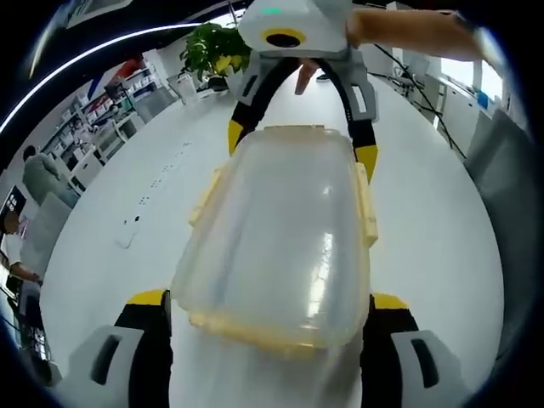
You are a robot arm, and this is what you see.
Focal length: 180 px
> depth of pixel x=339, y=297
2.8 in
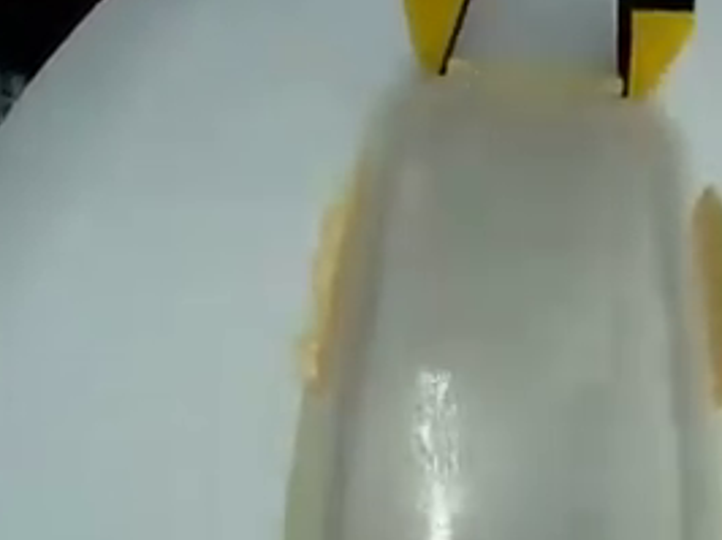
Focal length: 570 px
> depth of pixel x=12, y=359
7.3 in
